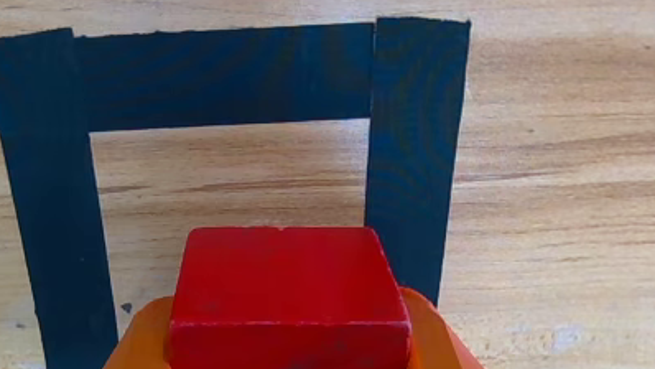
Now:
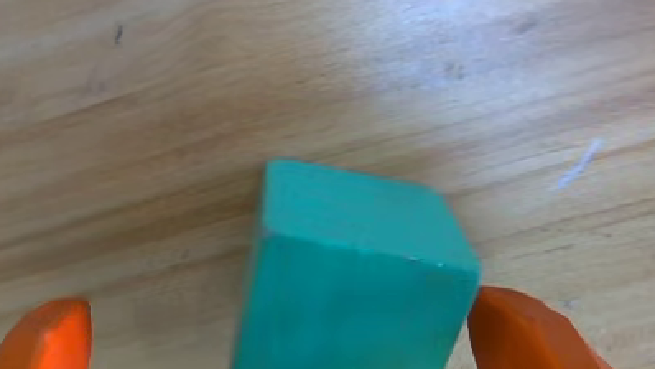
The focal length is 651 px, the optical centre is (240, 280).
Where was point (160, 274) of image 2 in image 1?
out of view
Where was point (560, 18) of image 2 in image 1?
out of view
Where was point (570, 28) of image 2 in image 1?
out of view
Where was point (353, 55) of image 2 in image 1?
out of view
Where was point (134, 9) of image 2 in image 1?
out of view
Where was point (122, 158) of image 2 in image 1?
out of view
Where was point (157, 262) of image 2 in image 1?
out of view
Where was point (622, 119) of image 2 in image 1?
out of view
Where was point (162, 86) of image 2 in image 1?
out of view
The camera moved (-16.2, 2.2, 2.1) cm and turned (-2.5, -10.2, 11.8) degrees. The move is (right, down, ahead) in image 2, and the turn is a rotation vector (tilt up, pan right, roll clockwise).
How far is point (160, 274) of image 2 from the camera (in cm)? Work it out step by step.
Match in image 1: out of view, so can't triangulate
Estimated depth: about 16.5 cm
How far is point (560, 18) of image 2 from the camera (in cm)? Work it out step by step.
Match in image 1: out of view, so can't triangulate
Estimated depth: about 13.1 cm
